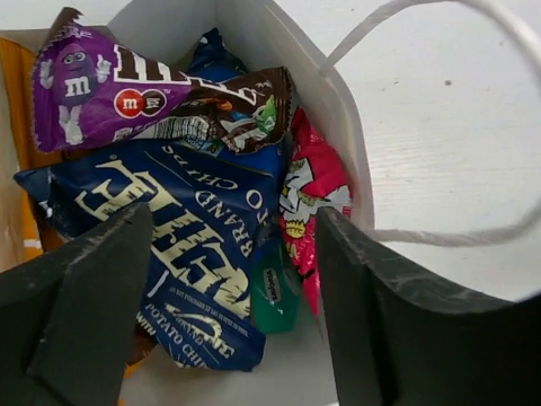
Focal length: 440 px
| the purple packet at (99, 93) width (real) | 0.04 metres |
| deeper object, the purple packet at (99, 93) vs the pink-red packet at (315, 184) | the pink-red packet |
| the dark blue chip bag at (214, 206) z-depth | 0.19 metres |
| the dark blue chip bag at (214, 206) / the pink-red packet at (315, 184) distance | 0.05 metres |
